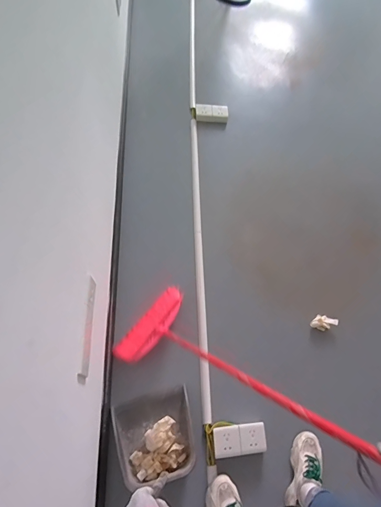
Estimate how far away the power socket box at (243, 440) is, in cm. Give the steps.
Endpoints: (213, 443), (265, 436)
Physical span ≈ 18.1 cm
Span in the image = √((265 − 213)² + (443 − 436)²) = 52 px
Focal length ≈ 320 px
Depth = focal length × physical span ÷ span in the image = 320 × 18.1 ÷ 52 = 111.4 cm
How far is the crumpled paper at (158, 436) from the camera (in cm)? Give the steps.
Endpoints: (165, 416), (165, 452)
Physical span ≈ 11.9 cm
Span in the image = 452 − 416 = 36 px
Depth = focal length × physical span ÷ span in the image = 320 × 11.9 ÷ 36 = 105.8 cm
